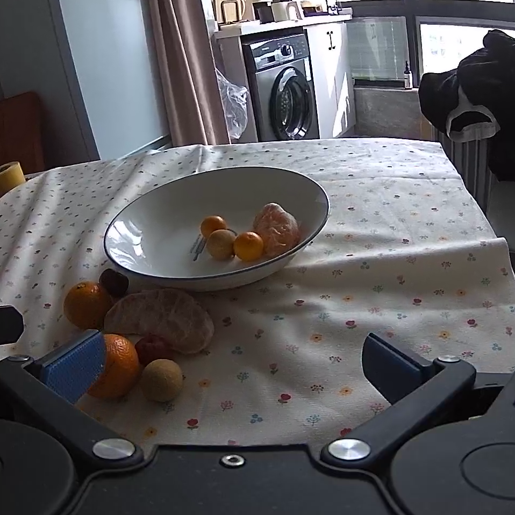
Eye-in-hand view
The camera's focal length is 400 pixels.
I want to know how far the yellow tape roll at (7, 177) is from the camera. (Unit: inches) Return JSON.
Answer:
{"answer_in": 25.7}
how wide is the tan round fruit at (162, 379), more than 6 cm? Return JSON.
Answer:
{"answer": false}
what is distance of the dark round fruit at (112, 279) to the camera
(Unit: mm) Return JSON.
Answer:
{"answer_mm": 333}
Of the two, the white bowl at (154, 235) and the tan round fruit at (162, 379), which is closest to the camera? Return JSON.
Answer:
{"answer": "tan round fruit"}
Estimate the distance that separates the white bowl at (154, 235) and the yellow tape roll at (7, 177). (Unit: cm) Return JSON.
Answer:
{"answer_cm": 43.2}
